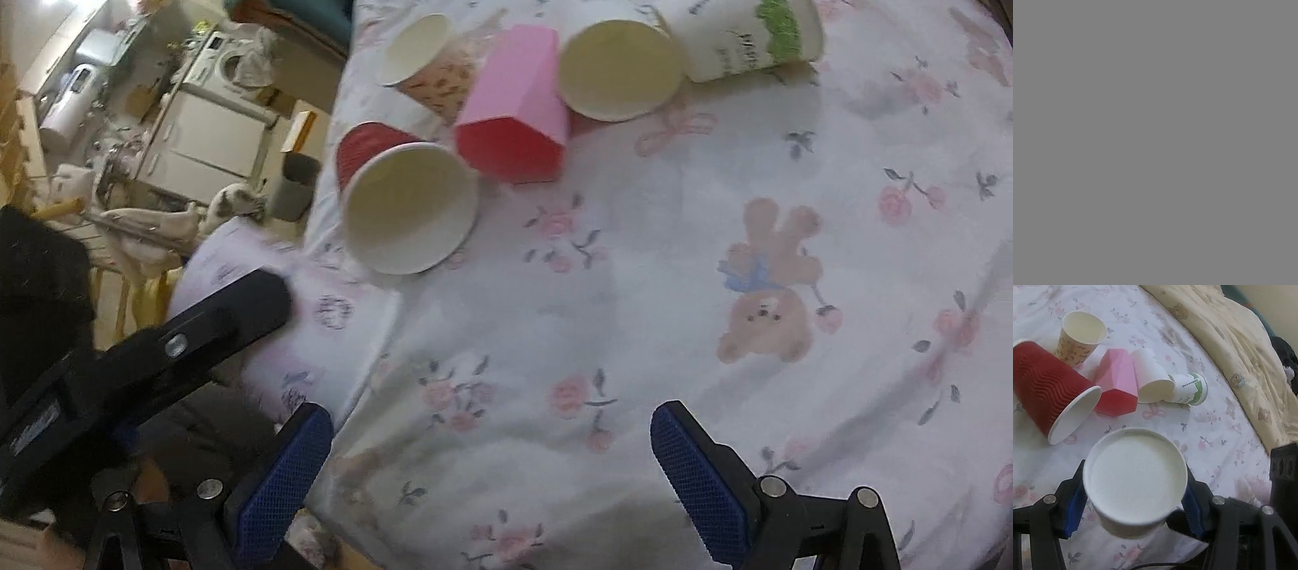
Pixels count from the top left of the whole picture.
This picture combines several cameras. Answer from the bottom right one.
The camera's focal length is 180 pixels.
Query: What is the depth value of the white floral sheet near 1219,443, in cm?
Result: 39.5 centimetres.
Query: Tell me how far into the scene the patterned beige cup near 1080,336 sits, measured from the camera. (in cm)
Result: 19.4 centimetres.
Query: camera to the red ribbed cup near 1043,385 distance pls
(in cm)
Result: 14.3 centimetres.
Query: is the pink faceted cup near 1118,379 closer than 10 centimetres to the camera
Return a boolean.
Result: False
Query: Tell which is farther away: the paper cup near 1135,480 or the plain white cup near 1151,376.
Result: The plain white cup.
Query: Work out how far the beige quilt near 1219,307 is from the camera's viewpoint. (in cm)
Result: 70.6 centimetres.
